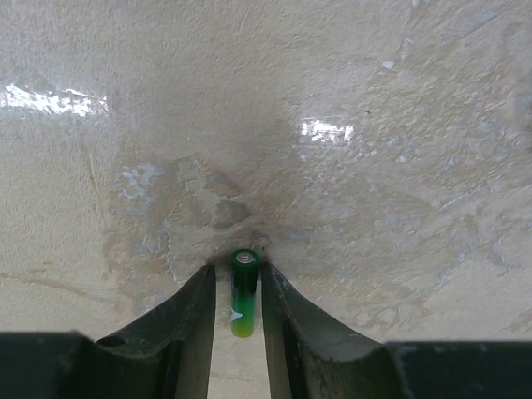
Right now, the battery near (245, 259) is 0.01m from the gripper tips.
